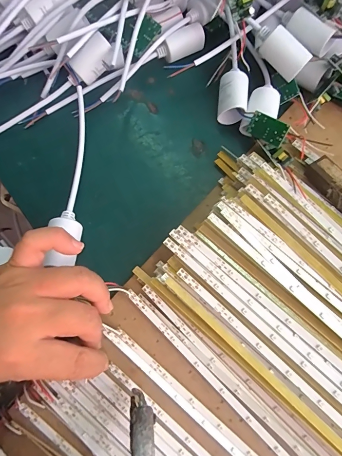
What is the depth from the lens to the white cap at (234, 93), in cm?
30.3
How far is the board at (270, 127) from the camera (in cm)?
27.7
